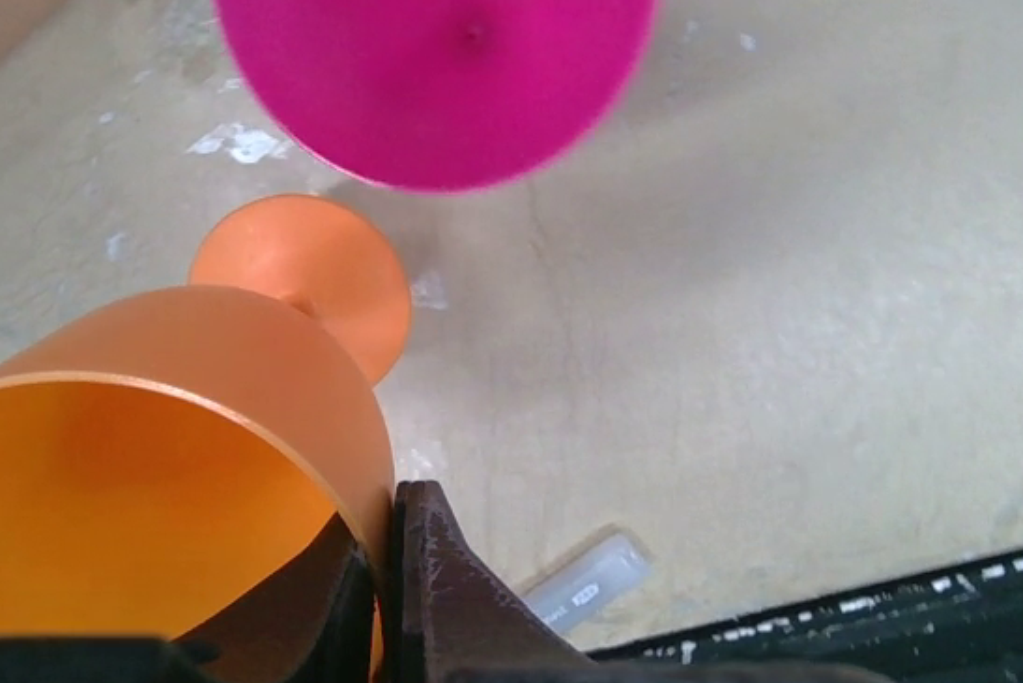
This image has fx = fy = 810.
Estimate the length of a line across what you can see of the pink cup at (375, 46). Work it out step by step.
Actual span ≈ 7.7 cm
Edges: (230, 46), (644, 46)
Span in pixels = 644 - 230 = 414 px
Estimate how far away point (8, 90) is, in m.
0.32
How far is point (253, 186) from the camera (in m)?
0.33
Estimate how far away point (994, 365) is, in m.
0.32
